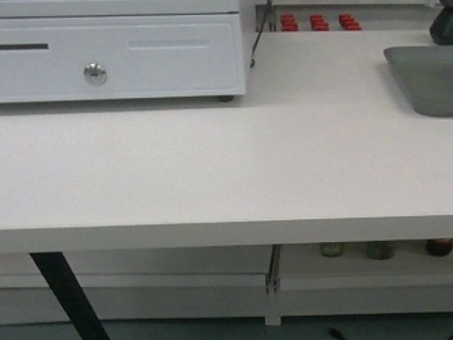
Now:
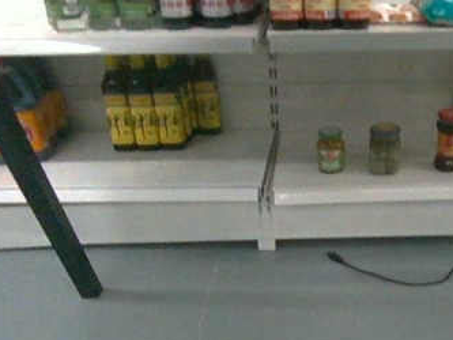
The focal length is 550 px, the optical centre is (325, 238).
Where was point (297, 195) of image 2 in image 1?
[301, 280]
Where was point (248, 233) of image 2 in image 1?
[255, 310]
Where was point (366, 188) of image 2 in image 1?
[364, 273]
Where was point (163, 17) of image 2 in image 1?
hidden
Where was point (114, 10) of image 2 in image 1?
hidden
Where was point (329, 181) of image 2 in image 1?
[330, 265]
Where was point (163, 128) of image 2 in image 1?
hidden
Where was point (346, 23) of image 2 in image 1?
hidden
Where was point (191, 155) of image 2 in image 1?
hidden
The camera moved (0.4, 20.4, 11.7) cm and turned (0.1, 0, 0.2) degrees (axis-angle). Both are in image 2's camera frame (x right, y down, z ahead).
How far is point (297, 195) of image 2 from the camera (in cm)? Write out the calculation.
Match in image 1: (301, 280)
Lens distortion: small
With the camera's turn undone = (301, 280) rotated by (-0.1, 0, -0.2) degrees = (301, 281)
Disparity in y = 281 - 195 = 86 px
Pixels from centre = 281 - 238 = 43 px
Depth = (focal length * move down - pixels from centre * move ahead) / disparity = (550 * 20.4 - 43 * 11.7) / 86 = (11220 - 503.1) / 86 = 10716.9 / 86 = 124.6 cm
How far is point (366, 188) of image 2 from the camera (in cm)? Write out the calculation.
Match in image 1: (364, 273)
Lens distortion: small
With the camera's turn undone = (364, 273) rotated by (-0.1, 0, -0.2) degrees = (364, 274)
Disparity in y = 274 - 188 = 86 px
Pixels from centre = 274 - 238 = 36 px
Depth = (focal length * move down - pixels from centre * move ahead) / disparity = (550 * 20.4 - 36 * 11.7) / 86 = (11220 - 421.2) / 86 = 10798.8 / 86 = 125.6 cm
